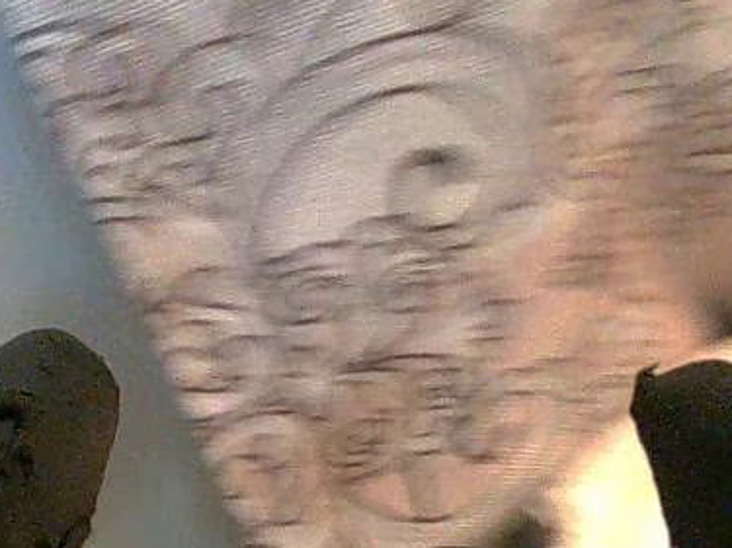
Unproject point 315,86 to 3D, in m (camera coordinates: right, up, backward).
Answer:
(-0.012, 0.042, -0.183)

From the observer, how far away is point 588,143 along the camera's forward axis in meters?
0.204

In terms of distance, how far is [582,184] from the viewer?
207 mm

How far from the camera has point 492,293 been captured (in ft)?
0.667

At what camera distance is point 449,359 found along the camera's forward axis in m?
0.205

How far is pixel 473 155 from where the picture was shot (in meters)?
0.189

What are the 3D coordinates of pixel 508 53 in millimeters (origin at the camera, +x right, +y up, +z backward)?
(32, 50, -186)

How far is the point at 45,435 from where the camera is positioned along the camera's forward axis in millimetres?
78

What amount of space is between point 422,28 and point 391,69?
1.1cm

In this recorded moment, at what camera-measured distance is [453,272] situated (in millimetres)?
197

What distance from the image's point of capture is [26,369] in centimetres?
8.3

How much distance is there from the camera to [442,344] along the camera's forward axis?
20.2cm

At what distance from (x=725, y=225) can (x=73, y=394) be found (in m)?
0.239

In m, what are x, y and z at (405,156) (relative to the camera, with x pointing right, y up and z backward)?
(0.008, 0.026, -0.184)
